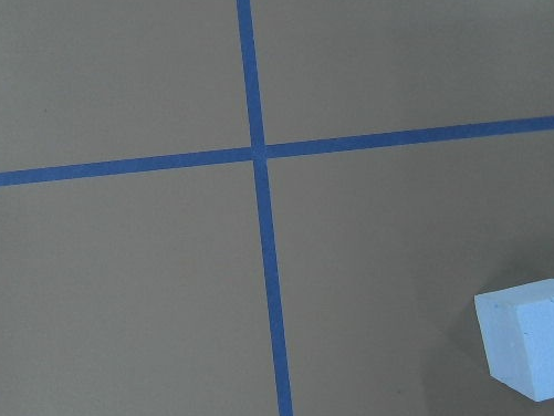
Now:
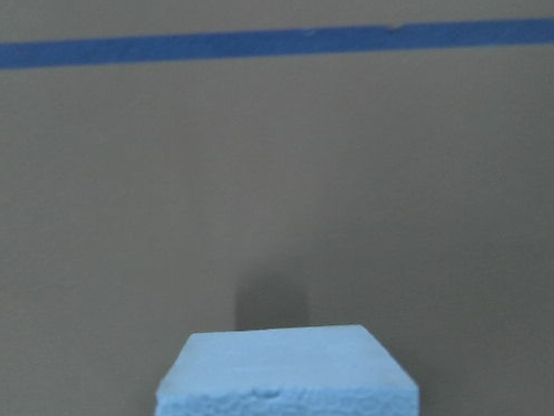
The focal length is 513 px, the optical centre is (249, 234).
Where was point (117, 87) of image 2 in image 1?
[477, 148]
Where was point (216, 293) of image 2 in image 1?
[534, 255]
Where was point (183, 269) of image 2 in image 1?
[516, 243]
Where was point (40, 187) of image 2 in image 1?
[438, 203]
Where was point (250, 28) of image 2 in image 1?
[545, 112]
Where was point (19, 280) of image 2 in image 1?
[429, 253]
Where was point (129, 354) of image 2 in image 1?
[490, 290]
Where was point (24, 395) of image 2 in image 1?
[435, 314]
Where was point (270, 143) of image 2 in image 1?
out of view
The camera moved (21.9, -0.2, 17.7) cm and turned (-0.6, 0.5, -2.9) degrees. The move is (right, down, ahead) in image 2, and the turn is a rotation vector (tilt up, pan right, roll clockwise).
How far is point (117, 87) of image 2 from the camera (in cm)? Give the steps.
Match in image 1: (477, 148)
Lens distortion: small
With the camera's turn undone = (477, 148) rotated by (0.6, -0.5, 2.9) degrees = (476, 154)
Disparity in x = 476 - 117 = 359 px
Pixels from centre = 476 - 249 = 227 px
Depth = (focal length × move right - pixels from centre × move ahead) / disparity = (513 × 21.9 - 227 × 17.7) / 359 = (11234.7 - 4017.9) / 359 = 7216.8 / 359 = 20.1 cm
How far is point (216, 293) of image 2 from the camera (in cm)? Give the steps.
Match in image 1: (534, 255)
Lens distortion: small
With the camera's turn undone = (534, 255) rotated by (0.6, -0.5, 2.9) degrees = (527, 264)
Disparity in x = 527 - 216 = 311 px
Pixels from centre = 527 - 249 = 278 px
Depth = (focal length × move right - pixels from centre × move ahead) / disparity = (513 × 21.9 - 278 × 17.7) / 311 = (11234.7 - 4920.6) / 311 = 6314.1 / 311 = 20.3 cm
